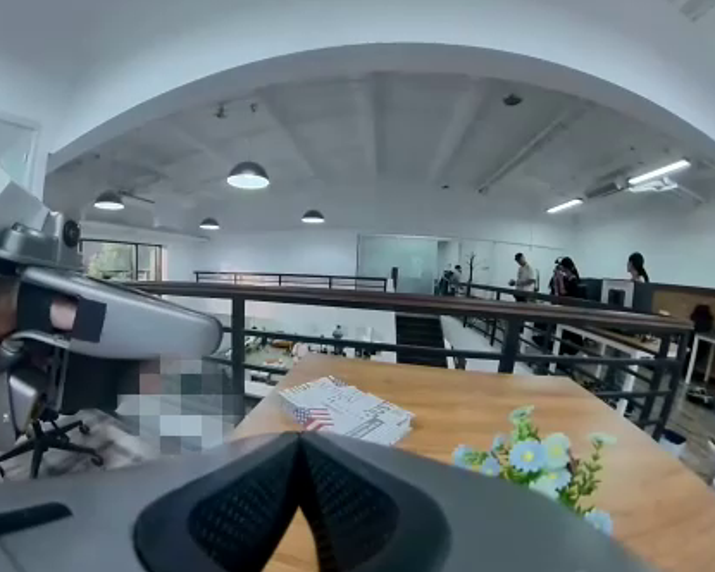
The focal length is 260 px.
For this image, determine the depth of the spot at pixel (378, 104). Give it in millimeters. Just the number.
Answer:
3328
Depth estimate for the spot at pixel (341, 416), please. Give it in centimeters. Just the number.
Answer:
47.1
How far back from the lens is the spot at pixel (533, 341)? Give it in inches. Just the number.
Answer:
126.1
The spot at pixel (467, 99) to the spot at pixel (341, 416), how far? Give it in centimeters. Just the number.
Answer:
406.3
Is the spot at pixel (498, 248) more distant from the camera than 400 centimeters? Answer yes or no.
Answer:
yes
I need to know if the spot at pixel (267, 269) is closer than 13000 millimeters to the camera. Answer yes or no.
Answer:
yes
